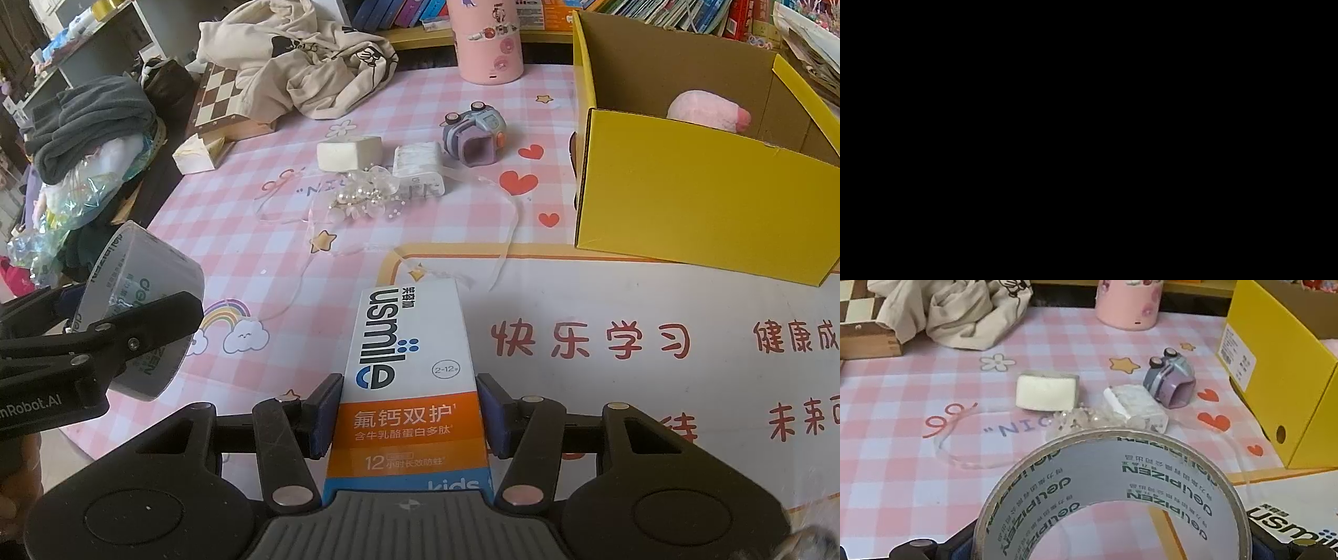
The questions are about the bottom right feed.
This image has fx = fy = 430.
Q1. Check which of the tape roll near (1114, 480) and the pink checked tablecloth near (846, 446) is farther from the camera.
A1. The pink checked tablecloth.

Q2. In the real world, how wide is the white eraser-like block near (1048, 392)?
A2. Around 3.2 cm.

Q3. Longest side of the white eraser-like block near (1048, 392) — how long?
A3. Around 5.6 cm.

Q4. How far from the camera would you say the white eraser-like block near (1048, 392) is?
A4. Around 36.8 cm.

